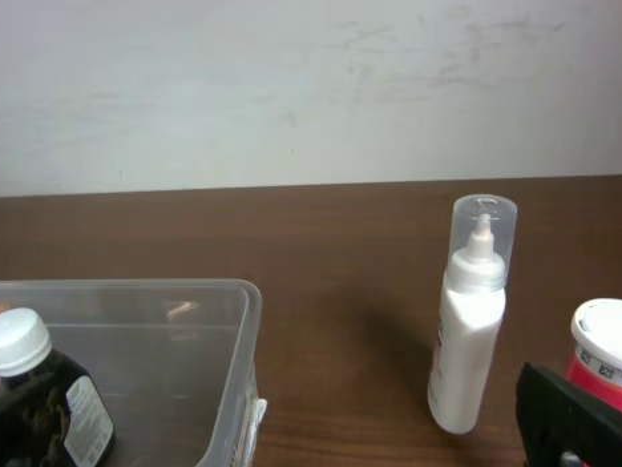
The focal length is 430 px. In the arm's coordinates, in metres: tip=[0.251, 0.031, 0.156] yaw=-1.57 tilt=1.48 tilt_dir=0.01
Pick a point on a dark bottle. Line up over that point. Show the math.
Dark bottle: at (31, 358)
Where the gripper would land: below the image
Error right in the image: about -0.136 m
Error up in the image: about 0.098 m
Image right, in the arm's axes = (cos(yaw), sin(yaw)) = (cos(-1.57), sin(-1.57)) = (0.001, -1.000)
Image up, in the arm's axes = (-sin(yaw), cos(yaw)) = (1.000, 0.001)
Move = error right * image right + error up * image up = -0.136 * (0.001, -1.000) + 0.098 * (1.000, 0.001) = (0.098, 0.136) m
New position = tip + move = (0.251, 0.031) + (0.098, 0.136) = (0.349, 0.167) m
Length of the move = sqrt(0.098^2 + 0.136^2) = 0.168 m
Lined up to begin with (within 0.02 m)? 0.168 >= 0.02, so no
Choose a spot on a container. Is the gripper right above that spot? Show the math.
Container: at (161, 334)
Where the gripper would land: below the image
Error right in the image: about -0.095 m
Error up in the image: about 0.172 m
Image right, in the arm's axes = (cos(yaw), sin(yaw)) = (cos(-1.57), sin(-1.57)) = (0.001, -1.000)
Image up, in the arm's axes = (-sin(yaw), cos(yaw)) = (1.000, 0.001)
Move = error right * image right + error up * image up = -0.095 * (0.001, -1.000) + 0.172 * (1.000, 0.001) = (0.172, 0.095) m
New position = tip + move = (0.251, 0.031) + (0.172, 0.095) = (0.423, 0.126) m
Length of the move = sqrt(0.172^2 + 0.095^2) = 0.196 m
Lined up (within 0.02 m)? 0.196 >= 0.02, so no
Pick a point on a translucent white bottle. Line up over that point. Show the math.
Translucent white bottle: at (485, 213)
Where the gripper would land: below the image
Error right in the image: about 0.104 m
Error up in the image: about 0.130 m
Image right, in the arm's axes = (cos(yaw), sin(yaw)) = (cos(-1.57), sin(-1.57)) = (0.001, -1.000)
Image up, in the arm's axes = (-sin(yaw), cos(yaw)) = (1.000, 0.001)
Move = error right * image right + error up * image up = 0.104 * (0.001, -1.000) + 0.130 * (1.000, 0.001) = (0.130, -0.104) m
New position = tip + move = (0.251, 0.031) + (0.130, -0.104) = (0.381, -0.073) m
Length of the move = sqrt(0.130^2 + (-0.104)^2) = 0.166 m
Lined up to begin with (within 0.02 m)? 0.166 >= 0.02, so no
